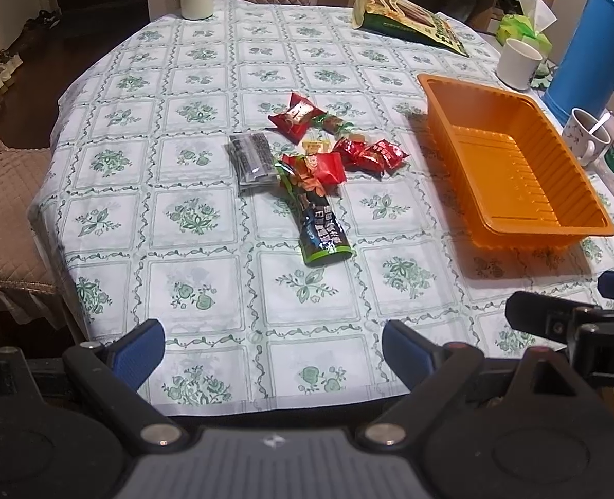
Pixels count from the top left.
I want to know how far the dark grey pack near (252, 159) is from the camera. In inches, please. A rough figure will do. 15 in
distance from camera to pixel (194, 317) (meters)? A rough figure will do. 0.31 m
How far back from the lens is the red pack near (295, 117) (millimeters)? 436 mm
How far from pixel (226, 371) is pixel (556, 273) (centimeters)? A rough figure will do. 38 cm
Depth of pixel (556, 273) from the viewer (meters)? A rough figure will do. 0.39 m
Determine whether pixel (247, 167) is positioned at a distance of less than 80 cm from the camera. yes
